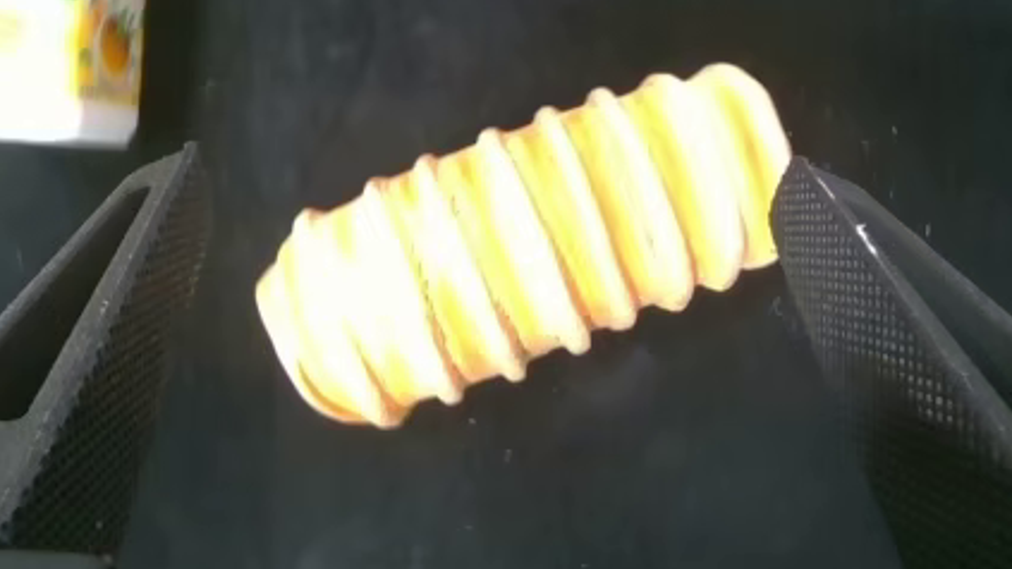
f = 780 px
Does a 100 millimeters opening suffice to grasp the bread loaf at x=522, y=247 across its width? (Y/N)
Y
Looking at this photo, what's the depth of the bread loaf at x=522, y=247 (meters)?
About 0.191 meters
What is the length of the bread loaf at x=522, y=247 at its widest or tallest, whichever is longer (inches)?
About 5.5 inches
